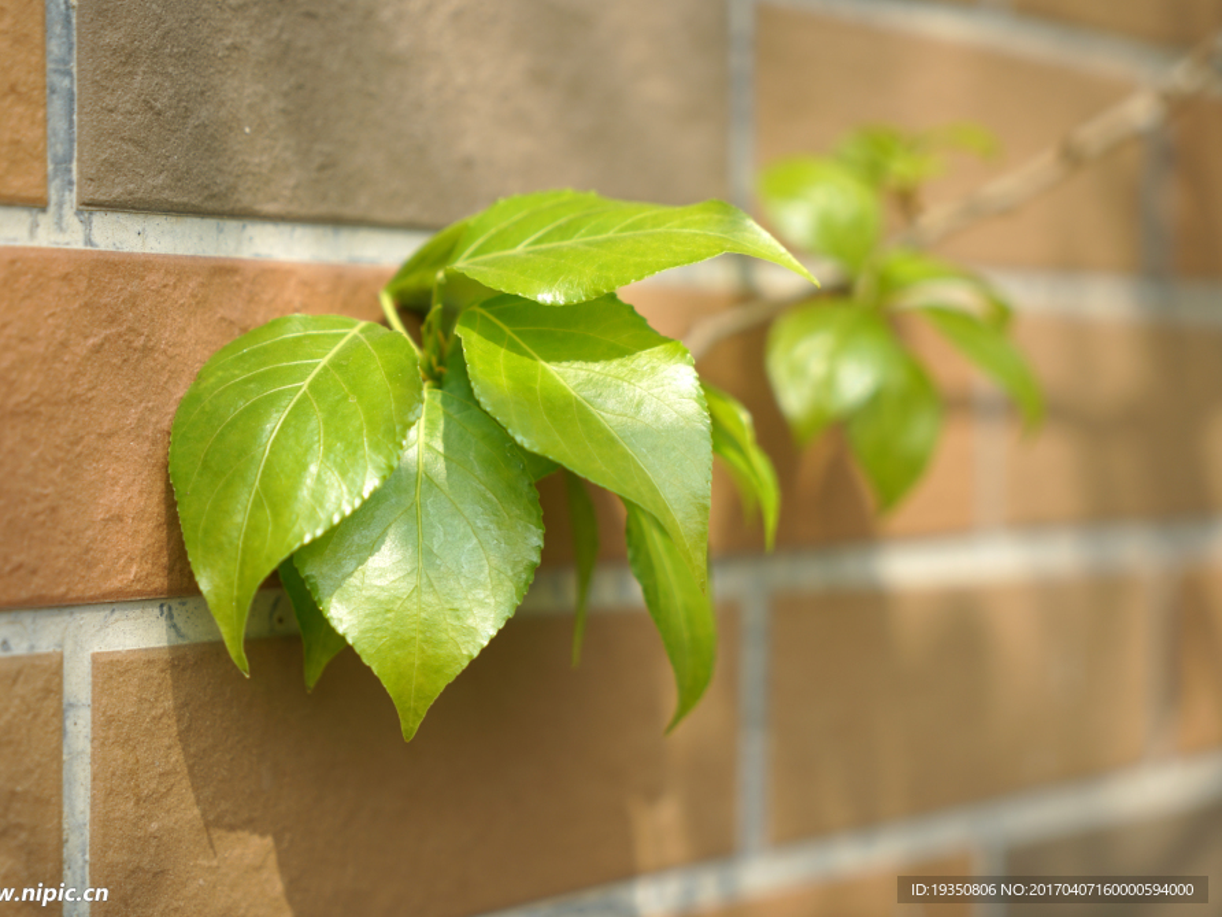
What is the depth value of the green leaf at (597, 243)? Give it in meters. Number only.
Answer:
0.234
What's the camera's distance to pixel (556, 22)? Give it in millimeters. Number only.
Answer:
315
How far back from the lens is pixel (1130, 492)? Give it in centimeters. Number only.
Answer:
43.2
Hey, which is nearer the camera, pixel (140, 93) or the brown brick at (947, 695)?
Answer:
pixel (140, 93)
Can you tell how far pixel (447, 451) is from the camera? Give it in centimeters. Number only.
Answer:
23.5
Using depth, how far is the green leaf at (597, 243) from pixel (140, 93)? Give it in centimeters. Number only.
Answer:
11.1
